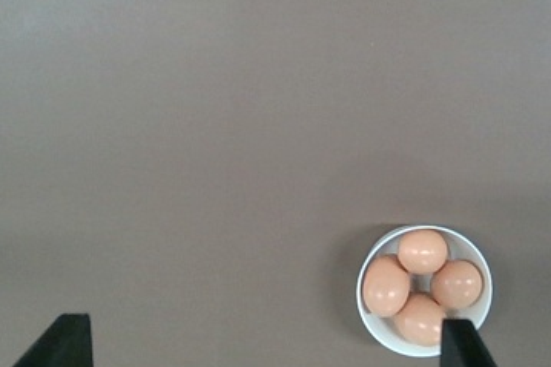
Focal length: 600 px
(1) Exercise: find the lateral displacement from the fingertips to the bowl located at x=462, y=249. Answer in a sentence.
Solution: That's 5.9 inches to the right.
(2) How big is the gap between the gripper tips and the topmost egg located at x=421, y=246? Tell me briefly.
Solution: Estimated at 14.5 inches.
(3) Are my fingertips within 30 inches of the orange-brown egg located at x=387, y=281? Yes or no?
Solution: yes
(4) What's the camera's distance to the bowl? Tell me briefly.
Solution: Roughly 20.9 inches from the viewpoint.
